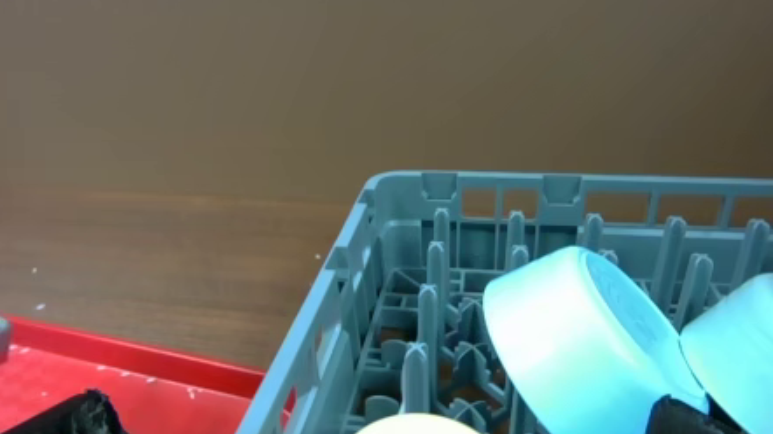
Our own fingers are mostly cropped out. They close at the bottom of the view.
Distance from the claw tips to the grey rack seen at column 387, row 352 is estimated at 0.28 m.
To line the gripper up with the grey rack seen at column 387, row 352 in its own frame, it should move 0.01 m right and 0.17 m down.
